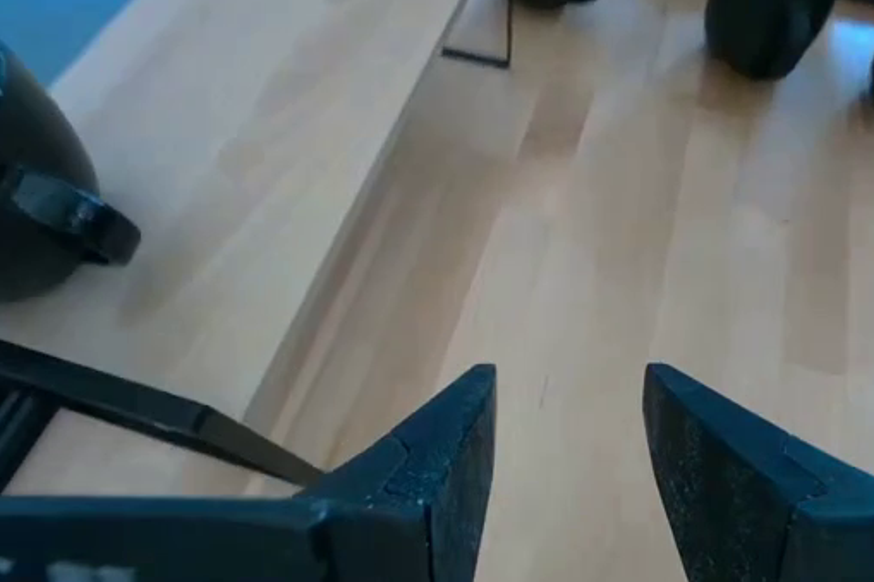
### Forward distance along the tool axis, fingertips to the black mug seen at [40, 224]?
10.8 cm.

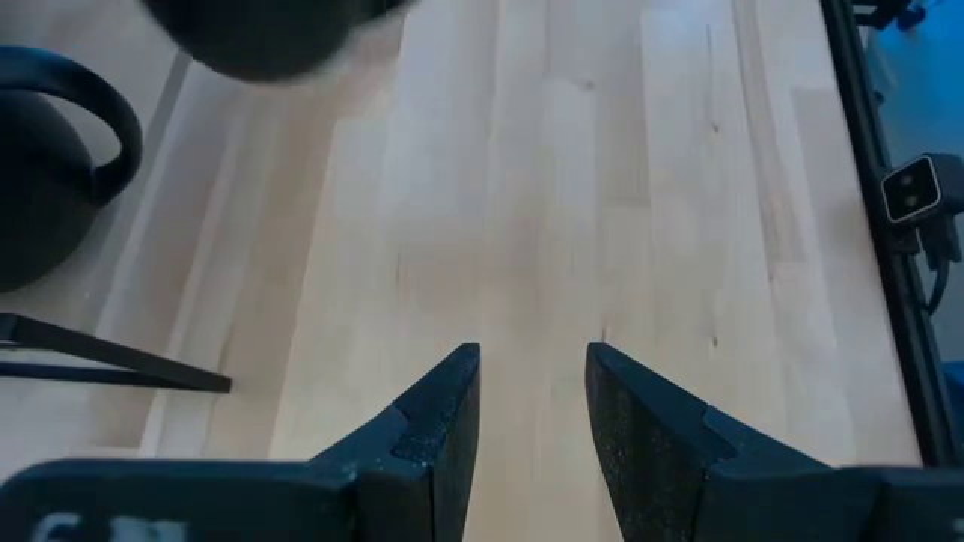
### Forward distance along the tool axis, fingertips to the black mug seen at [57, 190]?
11.1 cm.

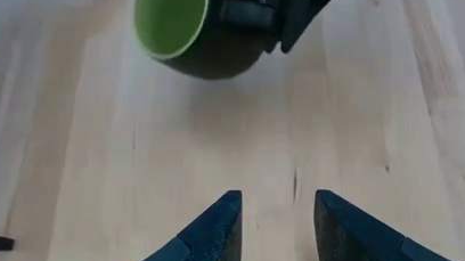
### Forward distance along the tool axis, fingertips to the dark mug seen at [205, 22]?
17.7 cm.

